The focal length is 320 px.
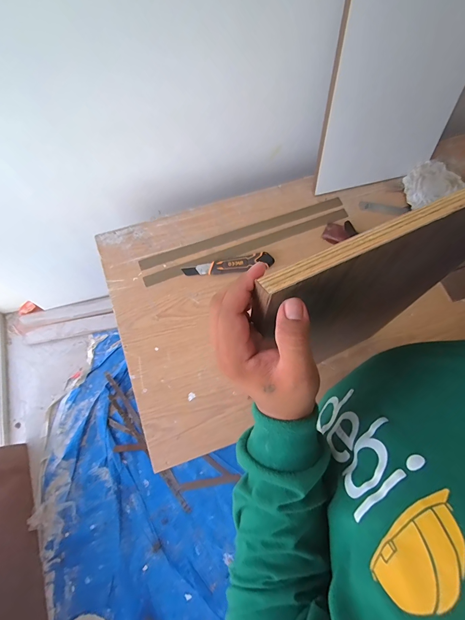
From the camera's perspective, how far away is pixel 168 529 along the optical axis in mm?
1186

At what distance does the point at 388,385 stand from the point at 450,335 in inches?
24.84

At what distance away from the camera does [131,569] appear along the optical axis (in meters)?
1.147

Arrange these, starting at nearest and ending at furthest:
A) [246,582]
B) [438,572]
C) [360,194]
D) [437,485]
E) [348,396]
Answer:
1. [438,572]
2. [437,485]
3. [246,582]
4. [348,396]
5. [360,194]

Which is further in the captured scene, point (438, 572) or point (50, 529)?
point (50, 529)

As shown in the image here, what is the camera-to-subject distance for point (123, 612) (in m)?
1.107

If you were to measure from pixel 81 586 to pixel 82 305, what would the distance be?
3.455 feet

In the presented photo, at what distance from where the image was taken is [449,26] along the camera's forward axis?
2.334ft

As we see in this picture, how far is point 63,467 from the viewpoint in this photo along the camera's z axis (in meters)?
1.232

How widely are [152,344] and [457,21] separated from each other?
38.70 inches

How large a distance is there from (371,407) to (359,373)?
73 millimetres

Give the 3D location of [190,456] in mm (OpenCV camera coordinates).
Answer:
(-91, 316, 690)

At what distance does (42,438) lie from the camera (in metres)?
1.286

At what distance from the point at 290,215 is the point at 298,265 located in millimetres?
713

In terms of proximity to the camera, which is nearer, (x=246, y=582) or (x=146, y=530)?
(x=246, y=582)

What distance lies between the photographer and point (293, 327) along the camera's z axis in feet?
0.725

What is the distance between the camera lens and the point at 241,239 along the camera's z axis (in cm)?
86.6

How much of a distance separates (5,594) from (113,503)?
0.368 metres

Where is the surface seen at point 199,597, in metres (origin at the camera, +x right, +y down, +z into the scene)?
(-0.118, 1.023, 1.142)

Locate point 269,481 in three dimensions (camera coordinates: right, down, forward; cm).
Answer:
(3.1, 14.4, 26.9)

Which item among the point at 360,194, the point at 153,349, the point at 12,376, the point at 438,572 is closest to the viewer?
the point at 438,572

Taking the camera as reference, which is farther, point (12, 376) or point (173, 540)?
point (12, 376)

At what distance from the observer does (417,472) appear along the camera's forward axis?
0.214 m
